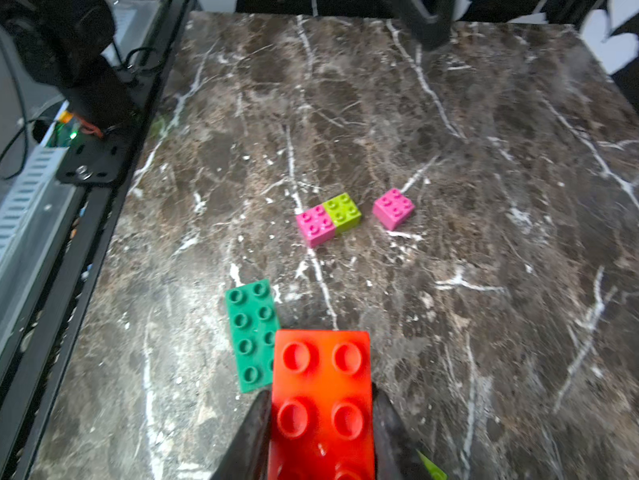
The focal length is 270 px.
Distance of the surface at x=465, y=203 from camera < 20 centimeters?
no
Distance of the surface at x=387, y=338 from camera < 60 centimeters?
yes
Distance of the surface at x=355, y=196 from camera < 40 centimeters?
yes
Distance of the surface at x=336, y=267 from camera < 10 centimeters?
no
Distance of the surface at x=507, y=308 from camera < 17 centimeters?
no
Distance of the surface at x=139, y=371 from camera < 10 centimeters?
no
